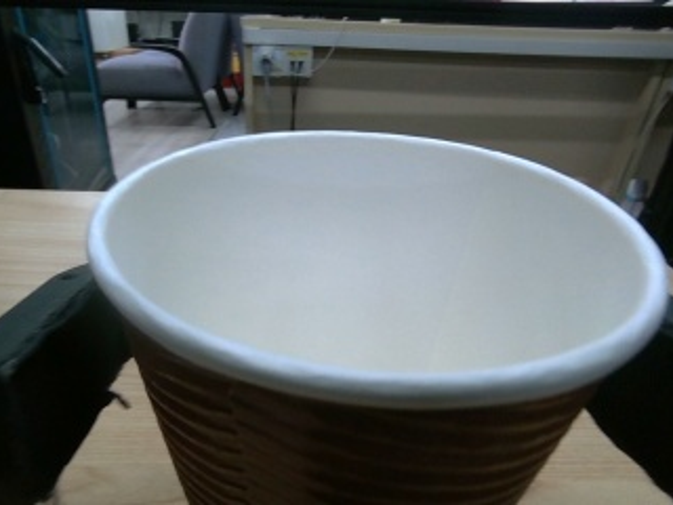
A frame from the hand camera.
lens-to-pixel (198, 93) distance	9.7 ft
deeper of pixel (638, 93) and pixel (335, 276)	pixel (638, 93)
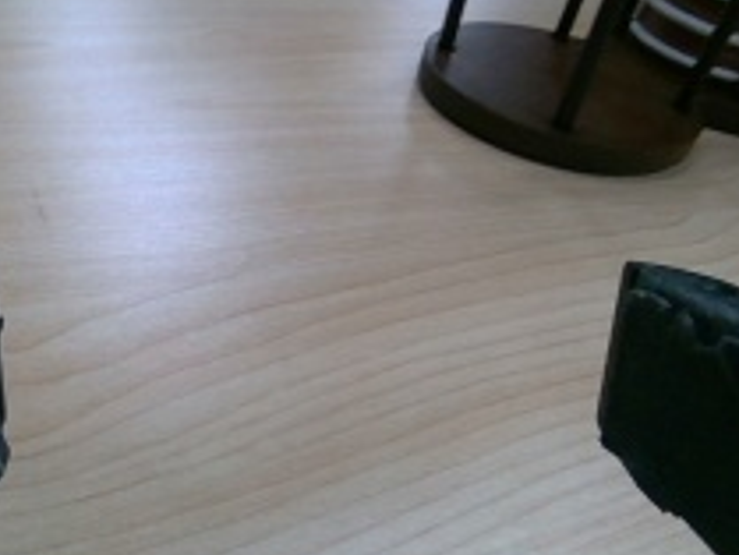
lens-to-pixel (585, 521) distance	0.5 ft
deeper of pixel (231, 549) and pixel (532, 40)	pixel (532, 40)
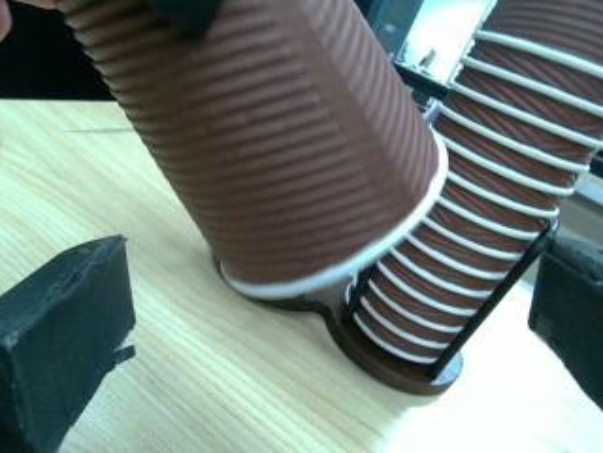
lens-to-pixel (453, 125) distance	0.7 ft
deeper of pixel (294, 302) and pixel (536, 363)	pixel (536, 363)
